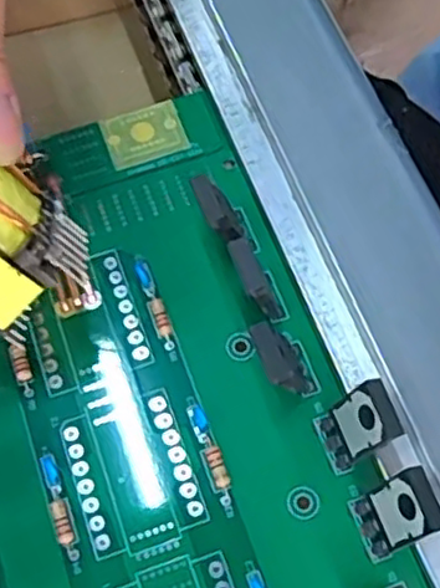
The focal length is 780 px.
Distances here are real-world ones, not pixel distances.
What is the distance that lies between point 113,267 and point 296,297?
0.06 meters

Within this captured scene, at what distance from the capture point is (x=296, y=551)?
0.650 feet

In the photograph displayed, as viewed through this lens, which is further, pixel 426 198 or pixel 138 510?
pixel 426 198

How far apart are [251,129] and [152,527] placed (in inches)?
4.83

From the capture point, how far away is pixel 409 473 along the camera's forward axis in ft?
0.59

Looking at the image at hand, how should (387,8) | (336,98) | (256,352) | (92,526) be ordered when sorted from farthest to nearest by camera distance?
1. (387,8)
2. (336,98)
3. (256,352)
4. (92,526)

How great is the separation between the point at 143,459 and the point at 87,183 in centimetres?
8.9

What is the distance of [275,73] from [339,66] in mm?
20

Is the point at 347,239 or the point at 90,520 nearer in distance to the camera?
the point at 90,520

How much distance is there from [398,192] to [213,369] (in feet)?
0.25

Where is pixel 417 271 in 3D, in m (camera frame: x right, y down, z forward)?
(0.055, -0.006, 0.219)

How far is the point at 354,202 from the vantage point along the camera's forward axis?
230 mm

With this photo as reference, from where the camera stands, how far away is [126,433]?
210 millimetres

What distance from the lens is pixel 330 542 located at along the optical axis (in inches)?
7.85

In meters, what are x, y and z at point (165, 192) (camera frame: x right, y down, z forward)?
(-0.017, -0.031, 0.241)

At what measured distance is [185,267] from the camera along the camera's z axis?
0.23 meters

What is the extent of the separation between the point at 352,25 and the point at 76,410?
1.949 ft

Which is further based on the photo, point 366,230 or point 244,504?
point 366,230

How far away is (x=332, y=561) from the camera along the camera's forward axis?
0.20 meters

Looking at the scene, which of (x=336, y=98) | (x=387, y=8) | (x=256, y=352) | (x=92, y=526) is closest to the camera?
(x=92, y=526)

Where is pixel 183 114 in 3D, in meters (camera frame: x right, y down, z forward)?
(-0.012, -0.058, 0.254)

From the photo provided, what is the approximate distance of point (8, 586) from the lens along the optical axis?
194mm

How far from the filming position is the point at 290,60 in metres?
0.25
